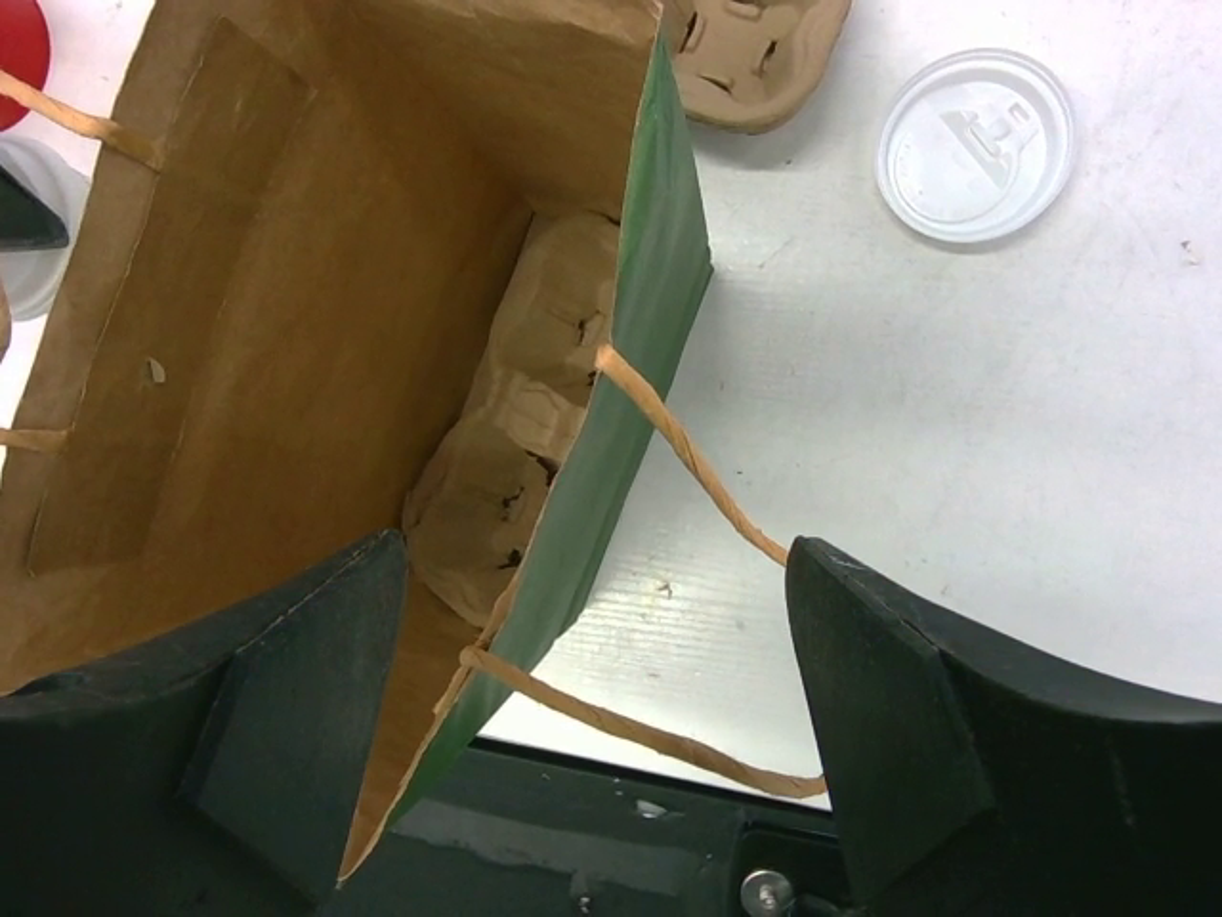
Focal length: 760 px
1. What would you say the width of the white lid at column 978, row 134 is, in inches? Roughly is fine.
~4 inches
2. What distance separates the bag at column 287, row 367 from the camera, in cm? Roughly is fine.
~26 centimetres
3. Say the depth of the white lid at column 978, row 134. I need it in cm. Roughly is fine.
~38 centimetres
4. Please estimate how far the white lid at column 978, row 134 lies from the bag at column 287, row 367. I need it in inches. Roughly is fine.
~14 inches
